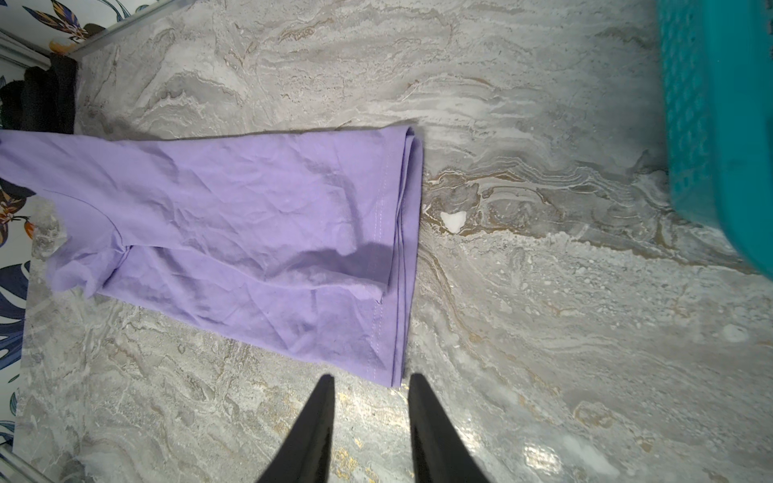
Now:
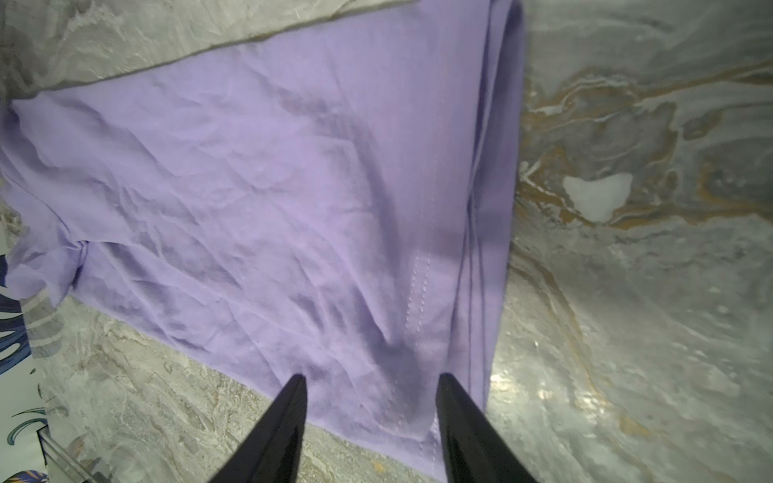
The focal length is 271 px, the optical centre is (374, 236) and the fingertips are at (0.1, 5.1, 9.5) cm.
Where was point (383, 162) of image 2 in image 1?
[358, 200]
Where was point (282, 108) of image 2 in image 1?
[306, 169]
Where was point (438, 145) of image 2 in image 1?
[385, 194]
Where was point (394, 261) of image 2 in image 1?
[361, 250]
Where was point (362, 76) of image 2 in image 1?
[350, 157]
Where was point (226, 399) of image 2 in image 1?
[231, 367]
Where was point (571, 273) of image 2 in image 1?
[445, 257]
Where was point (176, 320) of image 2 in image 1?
[203, 303]
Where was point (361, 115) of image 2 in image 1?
[349, 176]
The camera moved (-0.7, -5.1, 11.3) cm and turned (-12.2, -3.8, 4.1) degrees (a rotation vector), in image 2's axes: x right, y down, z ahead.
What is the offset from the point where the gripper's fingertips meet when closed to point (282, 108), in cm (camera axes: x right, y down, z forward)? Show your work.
In image 1: (306, 169)
Lens distortion: small, but non-square pixels can throw off triangulation
Estimated depth: about 15.7 cm
Right of the camera: about -5.4 cm
Down from the camera: about -6.9 cm
Offset = (right, down, depth) - fingertips = (-5.4, -6.9, 15.7) - (0.1, 5.1, 9.5) = (-5.5, -12.0, 6.2) cm
Between the fingers? no
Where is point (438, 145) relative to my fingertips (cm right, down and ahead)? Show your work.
In image 1: (385, 194)
Lens distortion: small
Corrected for the turn = (385, 194) rotated by (12.2, 3.8, -4.1) degrees = (399, 130)
Parallax in x = 399 - 438 = -39 px
Pixels from centre = 399 - 374 = 25 px
Depth = (focal length * move right - pixels from centre * move ahead) / parallax = (271 * (-0.7) - 25 * 11.3) / (-39) = (-189.7 - 282.5) / (-39) = -472.2 / (-39) = 12.1 cm
Right of the camera: about 2.9 cm
Down from the camera: about -3.8 cm
Offset = (right, down, depth) - fingertips = (2.9, -3.8, 12.1) - (0.1, 5.1, 9.5) = (2.8, -8.9, 2.6) cm
Between the fingers? no
